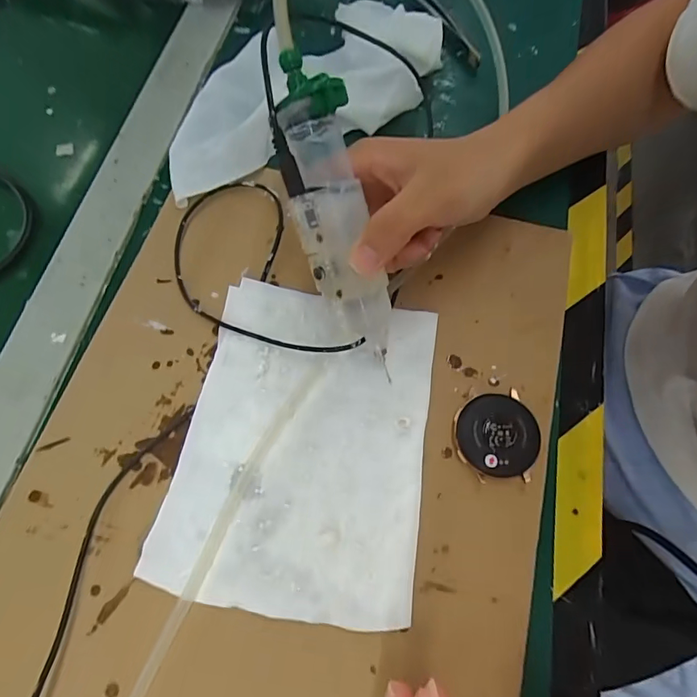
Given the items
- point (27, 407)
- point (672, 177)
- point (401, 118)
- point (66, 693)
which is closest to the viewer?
point (66, 693)

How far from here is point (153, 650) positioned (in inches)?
8.09

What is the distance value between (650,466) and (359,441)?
0.236 metres

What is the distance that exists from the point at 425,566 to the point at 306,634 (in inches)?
2.50

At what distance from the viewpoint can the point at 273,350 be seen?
25.6 cm

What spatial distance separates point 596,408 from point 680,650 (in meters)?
0.246

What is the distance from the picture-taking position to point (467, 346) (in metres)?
0.260

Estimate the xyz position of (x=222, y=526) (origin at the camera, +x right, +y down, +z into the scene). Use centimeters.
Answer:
(-6.3, 8.9, 22.4)

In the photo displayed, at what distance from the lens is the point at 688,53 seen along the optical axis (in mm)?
245

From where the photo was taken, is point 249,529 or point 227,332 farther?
point 227,332

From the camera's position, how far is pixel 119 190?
0.302 m

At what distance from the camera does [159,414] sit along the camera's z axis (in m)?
0.247

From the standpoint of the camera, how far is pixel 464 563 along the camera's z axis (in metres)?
0.219

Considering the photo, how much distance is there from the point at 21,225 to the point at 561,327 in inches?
13.98

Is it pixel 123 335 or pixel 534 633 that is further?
pixel 123 335

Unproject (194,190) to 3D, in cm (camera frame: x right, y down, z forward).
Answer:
(-10.1, -10.4, 29.4)

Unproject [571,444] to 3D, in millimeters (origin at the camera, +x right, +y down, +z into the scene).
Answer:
(119, 52, 240)

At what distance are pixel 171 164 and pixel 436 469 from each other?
0.261m

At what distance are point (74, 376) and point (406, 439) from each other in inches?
7.55

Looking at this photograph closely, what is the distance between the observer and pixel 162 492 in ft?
0.759

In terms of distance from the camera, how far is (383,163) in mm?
221

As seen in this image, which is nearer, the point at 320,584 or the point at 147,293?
the point at 320,584

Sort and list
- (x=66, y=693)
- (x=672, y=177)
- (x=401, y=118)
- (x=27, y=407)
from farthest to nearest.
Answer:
(x=672, y=177) > (x=401, y=118) > (x=27, y=407) > (x=66, y=693)
